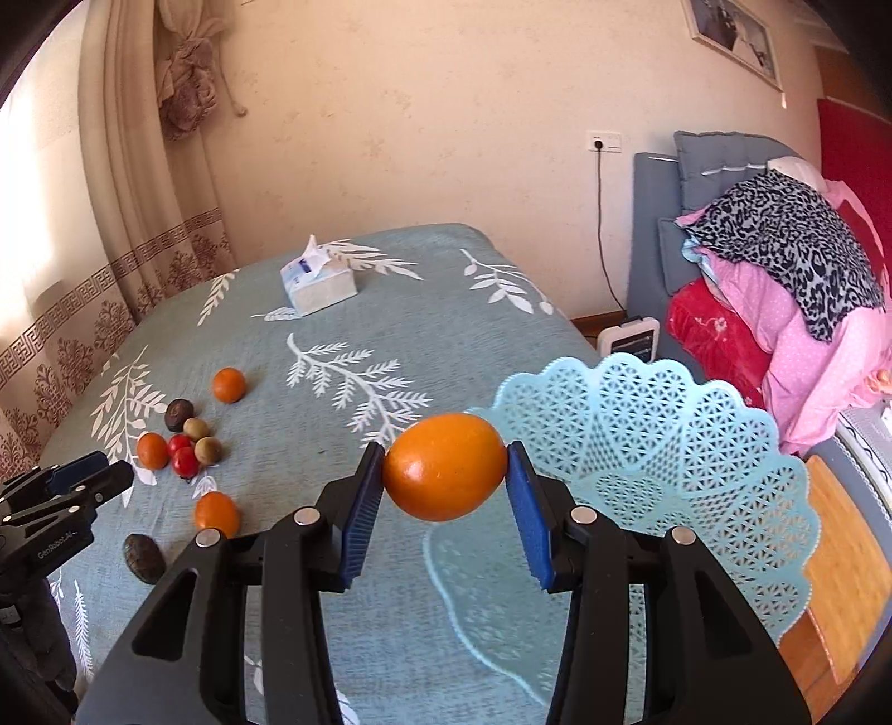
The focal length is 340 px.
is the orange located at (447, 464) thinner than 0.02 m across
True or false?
False

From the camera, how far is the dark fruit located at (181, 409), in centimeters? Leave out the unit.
29.7

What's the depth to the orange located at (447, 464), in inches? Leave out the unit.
4.0

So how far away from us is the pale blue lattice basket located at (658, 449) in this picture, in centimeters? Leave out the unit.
19.5

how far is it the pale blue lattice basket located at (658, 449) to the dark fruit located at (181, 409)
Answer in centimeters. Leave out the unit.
44.6

